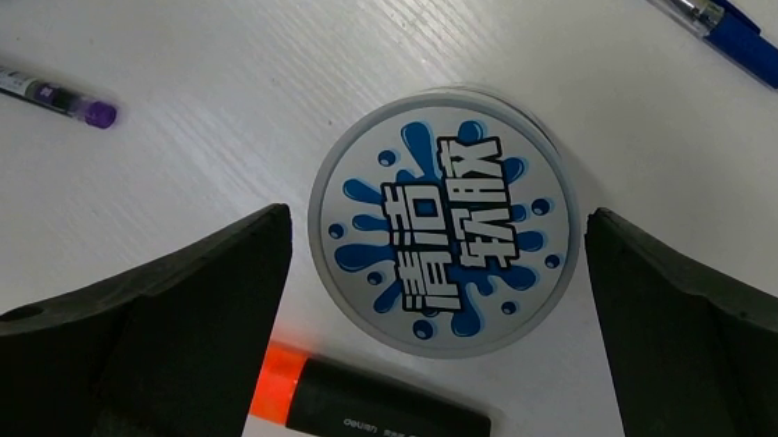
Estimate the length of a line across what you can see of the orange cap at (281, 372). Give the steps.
Real size ≈ 2.6 cm
Endpoints: (265, 418), (290, 347)
Size in pixels = √((290 − 265)² + (418 − 347)²) = 75 px
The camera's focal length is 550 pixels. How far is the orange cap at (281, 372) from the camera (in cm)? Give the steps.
Depth = focal length × real size ÷ size in pixels = 550 × 2.6 ÷ 75 = 19.1 cm
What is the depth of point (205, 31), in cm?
19.3
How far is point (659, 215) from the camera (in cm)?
19.1
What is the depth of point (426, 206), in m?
0.126
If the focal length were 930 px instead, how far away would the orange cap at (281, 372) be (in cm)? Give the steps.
Depth = focal length × real size ÷ size in pixels = 930 × 2.6 ÷ 75 = 32.2 cm
